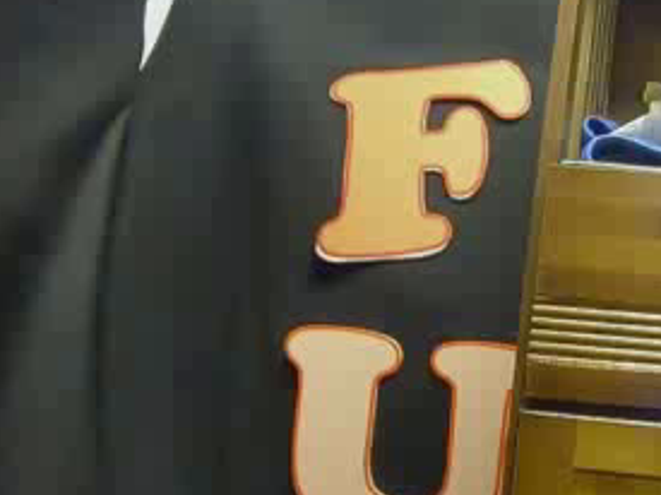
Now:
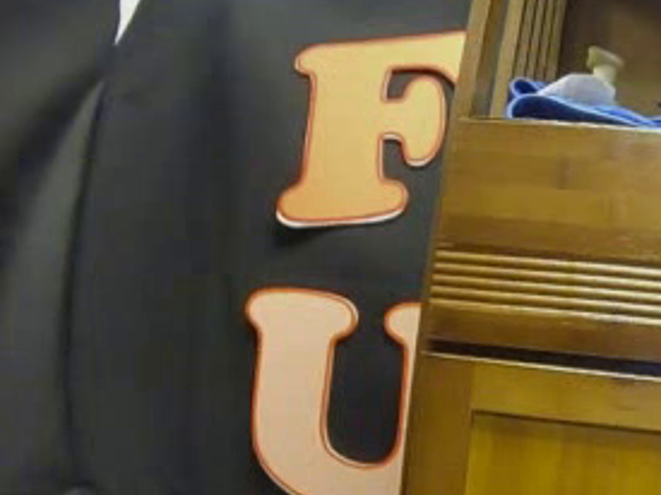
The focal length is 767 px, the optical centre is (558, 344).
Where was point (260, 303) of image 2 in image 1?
[299, 340]
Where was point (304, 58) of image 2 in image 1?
[339, 87]
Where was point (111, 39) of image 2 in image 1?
[137, 64]
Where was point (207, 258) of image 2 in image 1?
[243, 292]
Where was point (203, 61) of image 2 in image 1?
[233, 87]
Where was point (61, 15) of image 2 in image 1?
[86, 38]
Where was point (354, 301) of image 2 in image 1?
[398, 339]
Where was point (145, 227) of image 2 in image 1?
[177, 259]
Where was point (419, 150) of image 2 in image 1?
[462, 183]
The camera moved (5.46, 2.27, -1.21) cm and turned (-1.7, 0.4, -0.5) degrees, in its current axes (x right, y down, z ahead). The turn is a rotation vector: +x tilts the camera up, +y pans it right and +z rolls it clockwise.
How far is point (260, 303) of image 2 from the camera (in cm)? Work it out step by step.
Match in image 1: (299, 340)
Lens distortion: too large to triangulate
Depth ≈ 95.9 cm
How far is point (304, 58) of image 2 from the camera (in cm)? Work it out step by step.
Match in image 1: (339, 87)
Lens distortion: too large to triangulate
Depth ≈ 101.4 cm
